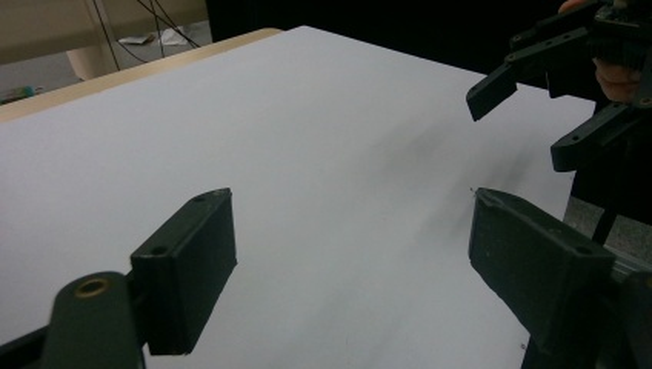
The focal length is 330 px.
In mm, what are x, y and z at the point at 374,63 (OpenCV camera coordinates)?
(76, -189, 522)

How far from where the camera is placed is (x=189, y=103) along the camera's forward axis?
0.398m

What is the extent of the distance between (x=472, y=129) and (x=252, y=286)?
303 millimetres

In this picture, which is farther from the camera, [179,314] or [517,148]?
[517,148]

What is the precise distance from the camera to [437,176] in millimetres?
319

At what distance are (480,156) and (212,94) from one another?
12.71 inches

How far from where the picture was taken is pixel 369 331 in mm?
200

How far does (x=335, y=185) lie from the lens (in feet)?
0.984

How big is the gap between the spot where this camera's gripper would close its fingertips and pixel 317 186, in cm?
18.5

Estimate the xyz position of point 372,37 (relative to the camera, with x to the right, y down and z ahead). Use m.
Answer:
(0.153, -0.482, 1.091)

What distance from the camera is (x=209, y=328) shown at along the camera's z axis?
0.643 ft

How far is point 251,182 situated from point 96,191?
0.421ft

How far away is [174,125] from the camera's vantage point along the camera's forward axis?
0.359 metres

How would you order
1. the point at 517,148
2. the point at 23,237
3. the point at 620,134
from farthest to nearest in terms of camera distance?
the point at 517,148 → the point at 23,237 → the point at 620,134

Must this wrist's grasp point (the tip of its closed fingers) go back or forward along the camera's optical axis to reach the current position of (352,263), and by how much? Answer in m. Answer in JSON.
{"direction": "forward", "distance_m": 0.124}

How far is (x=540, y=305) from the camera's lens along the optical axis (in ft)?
0.232

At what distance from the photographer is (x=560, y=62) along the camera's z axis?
226mm

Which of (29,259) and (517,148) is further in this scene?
(517,148)

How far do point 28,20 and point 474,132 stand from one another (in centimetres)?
166.0

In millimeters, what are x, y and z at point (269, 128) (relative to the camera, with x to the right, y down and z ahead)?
(-61, -61, 364)

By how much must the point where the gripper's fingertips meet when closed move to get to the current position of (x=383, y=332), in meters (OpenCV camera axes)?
(0.025, 0.082, 0.087)

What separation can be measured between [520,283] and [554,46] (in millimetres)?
215

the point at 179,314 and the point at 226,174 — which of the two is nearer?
the point at 179,314

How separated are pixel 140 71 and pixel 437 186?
472mm

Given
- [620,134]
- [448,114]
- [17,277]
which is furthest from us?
[448,114]

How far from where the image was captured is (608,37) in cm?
20.9

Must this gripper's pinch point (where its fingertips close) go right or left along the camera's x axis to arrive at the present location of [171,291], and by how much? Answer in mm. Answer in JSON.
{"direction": "left", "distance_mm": 41}
